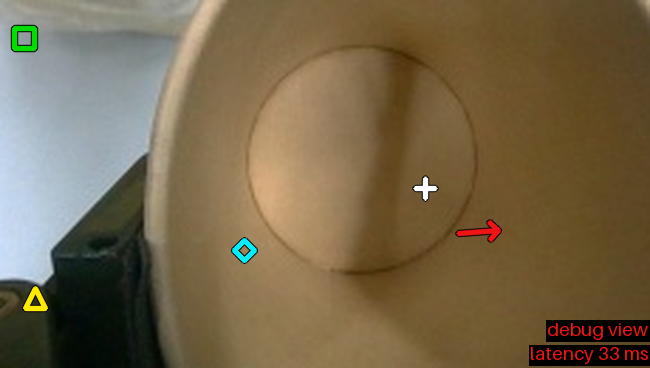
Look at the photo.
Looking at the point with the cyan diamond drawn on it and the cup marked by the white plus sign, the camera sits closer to the point with the cyan diamond drawn on it.
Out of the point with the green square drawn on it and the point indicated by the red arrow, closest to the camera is the point indicated by the red arrow.
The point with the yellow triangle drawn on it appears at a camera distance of 7.0 cm.
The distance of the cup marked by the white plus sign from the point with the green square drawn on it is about 26.2 cm.
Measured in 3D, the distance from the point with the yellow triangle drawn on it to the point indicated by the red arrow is 7.7 cm.
